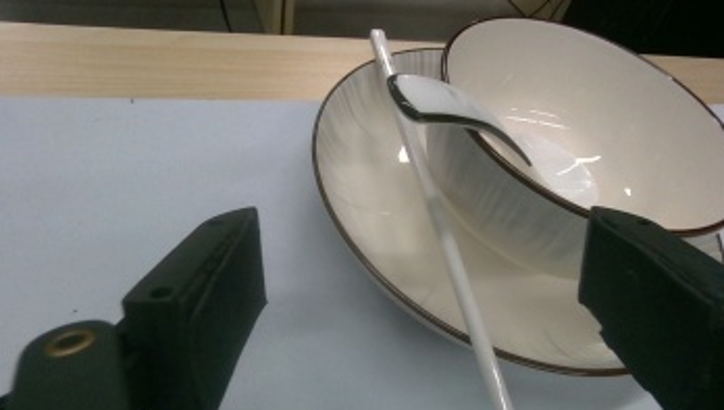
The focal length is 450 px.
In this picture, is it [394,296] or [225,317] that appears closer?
[225,317]

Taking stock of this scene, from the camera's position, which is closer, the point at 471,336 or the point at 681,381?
the point at 681,381

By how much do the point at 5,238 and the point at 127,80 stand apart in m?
0.132

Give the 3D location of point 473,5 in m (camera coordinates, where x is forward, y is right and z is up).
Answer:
(1.928, 0.482, 0.862)

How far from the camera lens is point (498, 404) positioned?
0.399 ft

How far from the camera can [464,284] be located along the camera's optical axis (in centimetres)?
14.4

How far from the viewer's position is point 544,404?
0.160m

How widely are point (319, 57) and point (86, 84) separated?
0.467 ft

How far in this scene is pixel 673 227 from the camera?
15.9 cm

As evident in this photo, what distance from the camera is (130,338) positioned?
64 millimetres

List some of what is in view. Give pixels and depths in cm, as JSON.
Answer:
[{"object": "spoon", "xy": [448, 107], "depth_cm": 11.9}, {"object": "plate", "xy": [373, 227], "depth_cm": 18.8}, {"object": "bowl", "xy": [604, 111], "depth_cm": 19.4}, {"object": "pale tabletop", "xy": [94, 165], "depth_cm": 19.1}, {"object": "white chopstick", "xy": [448, 259], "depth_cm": 15.1}]

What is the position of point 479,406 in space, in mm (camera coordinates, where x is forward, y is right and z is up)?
(156, 41, -71)

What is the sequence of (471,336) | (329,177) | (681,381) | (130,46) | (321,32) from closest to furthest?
(681,381) < (471,336) < (329,177) < (130,46) < (321,32)

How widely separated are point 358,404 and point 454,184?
80 millimetres

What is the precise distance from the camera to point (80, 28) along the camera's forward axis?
28.7 cm

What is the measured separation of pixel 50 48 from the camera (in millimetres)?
269

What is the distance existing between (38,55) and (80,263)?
0.169m

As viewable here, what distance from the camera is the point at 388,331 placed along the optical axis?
0.168 meters
